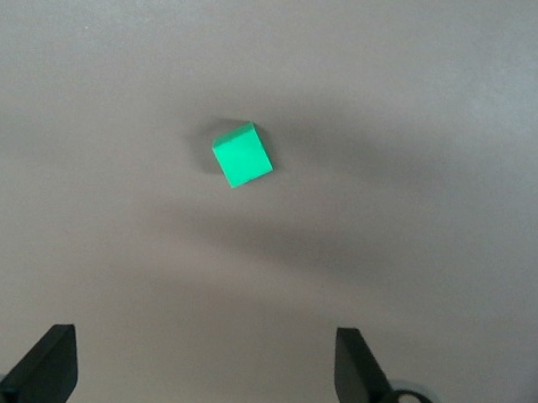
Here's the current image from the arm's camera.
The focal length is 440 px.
Estimate the small matte green cube's real width, not how big it looks in the image. I need it in metres. Answer in JSON.
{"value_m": 0.034}
Tell me the distance from the viewpoint to the small matte green cube. I need it in metres. Answer in JSON.
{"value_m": 0.317}
